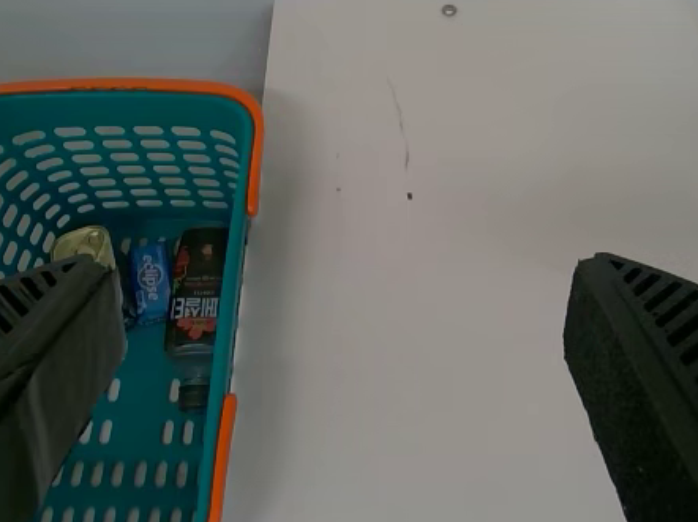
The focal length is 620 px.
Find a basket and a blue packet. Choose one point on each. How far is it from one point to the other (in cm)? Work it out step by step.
Basket: at (5, 171), depth ~ 53.1 cm
Blue packet: at (150, 259), depth ~ 59.8 cm
Offset in the image plane ~ 13.0 cm
Depth offset = 59.8 - 53.1 = 6.7 cm
Straight-line distance = sqrt(offset in the image plane**2 + depth offset**2) = sqrt(13.0**2 + 6.7**2) = 14.6 cm
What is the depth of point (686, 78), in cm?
55.8
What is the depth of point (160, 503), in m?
0.52
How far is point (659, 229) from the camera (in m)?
0.49
